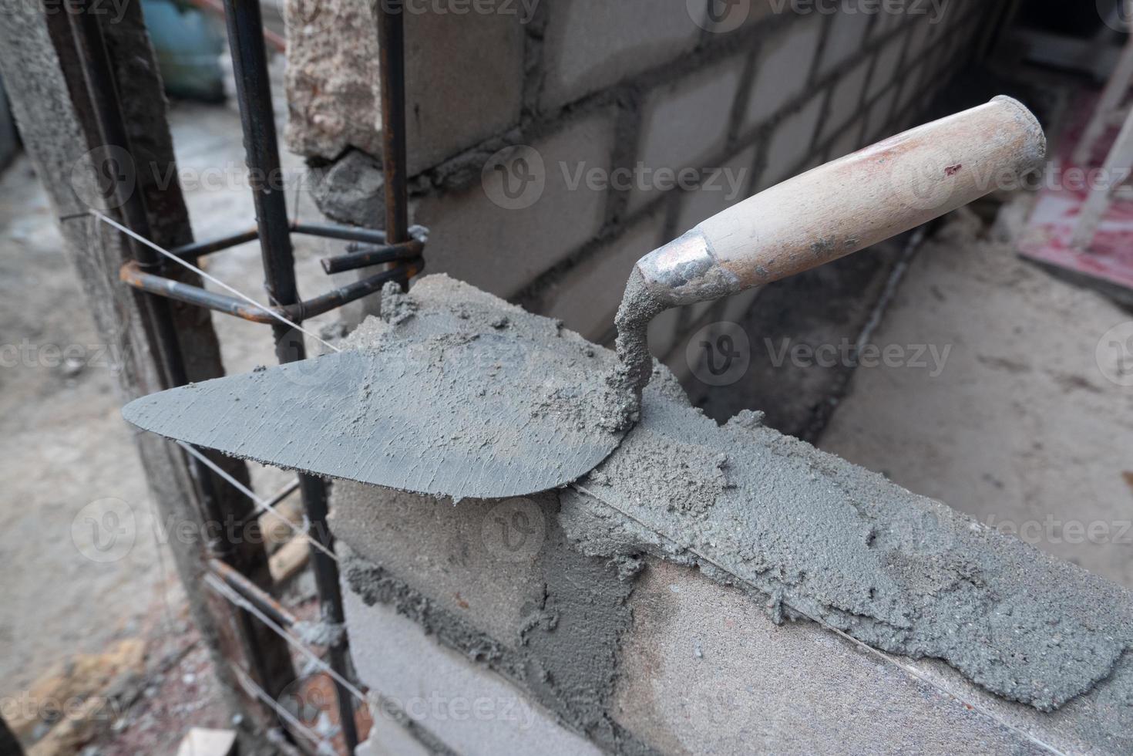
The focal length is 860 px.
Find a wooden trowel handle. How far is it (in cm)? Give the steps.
Location: (848, 205)
Endpoints: (647, 287), (1041, 127)
Apparent span = √((1041 - 647)² + (287 - 127)²) = 425 px
Physical span ≈ 11.4 cm
Depth = focal length · physical span / apparent span = 860 · 11.4 / 425 = 23.1 cm
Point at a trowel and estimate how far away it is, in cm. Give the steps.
Location: (551, 396)
Endpoints: (149, 430), (1040, 144)
Apparent span = √((1040 - 149)² + (430 - 144)²) = 936 px
Physical span ≈ 30.4 cm
Depth = focal length · physical span / apparent span = 860 · 30.4 / 936 = 27.9 cm
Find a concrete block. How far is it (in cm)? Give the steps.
Location: (435, 79)
Endpoints: (288, 82), (521, 77)
Apparent span = √((521 - 288)² + (82 - 77)²) = 233 px
Physical span ≈ 11.2 cm
Depth = focal length · physical span / apparent span = 860 · 11.2 / 233 = 41.3 cm
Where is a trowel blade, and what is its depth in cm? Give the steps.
Location: (405, 416)
Endpoints: (122, 413), (619, 433)
Apparent span = √((619 - 122)² + (433 - 413)²) = 497 px
Physical span ≈ 16.7 cm
Depth = focal length · physical span / apparent span = 860 · 16.7 / 497 = 28.9 cm
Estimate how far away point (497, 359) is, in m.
0.316
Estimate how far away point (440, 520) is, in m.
0.333
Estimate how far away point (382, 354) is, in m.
0.314
